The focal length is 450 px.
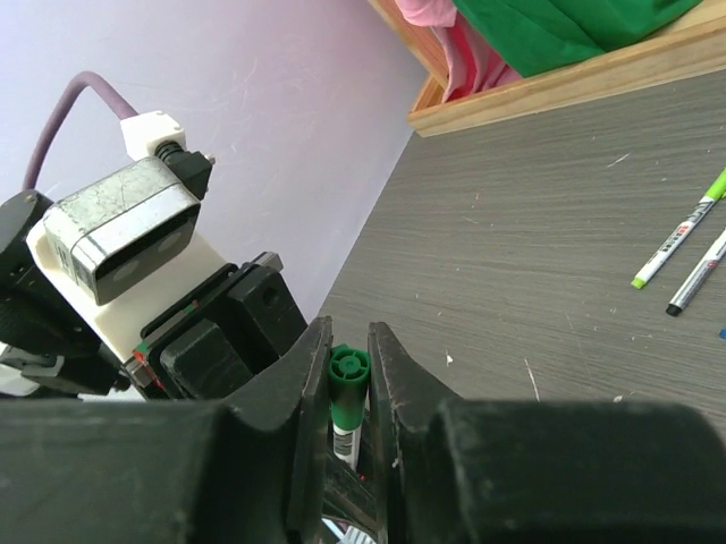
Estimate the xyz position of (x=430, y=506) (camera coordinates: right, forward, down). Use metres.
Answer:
(0.008, 0.048, 0.025)

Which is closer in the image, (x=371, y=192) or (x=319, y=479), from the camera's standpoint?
(x=319, y=479)

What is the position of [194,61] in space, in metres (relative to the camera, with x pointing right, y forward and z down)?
(-0.252, 0.686, -0.335)

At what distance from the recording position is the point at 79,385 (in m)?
0.264

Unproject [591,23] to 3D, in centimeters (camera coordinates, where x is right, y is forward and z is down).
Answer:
(26.8, 50.3, -29.0)

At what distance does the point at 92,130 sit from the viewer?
627mm

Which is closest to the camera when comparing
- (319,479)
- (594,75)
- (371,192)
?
(319,479)

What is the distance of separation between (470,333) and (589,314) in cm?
13.5

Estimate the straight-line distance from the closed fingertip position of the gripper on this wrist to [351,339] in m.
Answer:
0.541

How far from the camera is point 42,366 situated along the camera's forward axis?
261mm

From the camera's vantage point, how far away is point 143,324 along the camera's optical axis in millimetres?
171

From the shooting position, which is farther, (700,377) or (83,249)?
(700,377)

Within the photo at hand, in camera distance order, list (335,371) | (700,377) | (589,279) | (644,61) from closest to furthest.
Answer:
(335,371)
(700,377)
(589,279)
(644,61)

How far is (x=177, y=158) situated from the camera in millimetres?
161

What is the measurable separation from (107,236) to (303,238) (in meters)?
0.691

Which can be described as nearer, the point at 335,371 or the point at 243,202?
the point at 335,371

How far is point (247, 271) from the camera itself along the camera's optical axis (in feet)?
0.627

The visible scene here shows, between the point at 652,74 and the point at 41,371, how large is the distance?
0.633m

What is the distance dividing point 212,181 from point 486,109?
0.446 metres

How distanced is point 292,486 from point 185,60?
2.497 ft

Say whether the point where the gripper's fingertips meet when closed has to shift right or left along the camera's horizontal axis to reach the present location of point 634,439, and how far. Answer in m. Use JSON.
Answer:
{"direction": "right", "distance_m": 0.023}

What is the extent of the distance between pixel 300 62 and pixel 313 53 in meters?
0.033

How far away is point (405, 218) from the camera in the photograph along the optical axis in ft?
2.420

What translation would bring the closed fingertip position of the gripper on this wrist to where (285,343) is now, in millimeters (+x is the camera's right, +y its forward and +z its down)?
(-28, 37, 10)

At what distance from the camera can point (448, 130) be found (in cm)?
76.3

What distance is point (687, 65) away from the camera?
0.466 m

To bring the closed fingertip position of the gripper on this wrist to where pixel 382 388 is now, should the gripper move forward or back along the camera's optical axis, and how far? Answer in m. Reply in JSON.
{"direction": "back", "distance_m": 0.060}
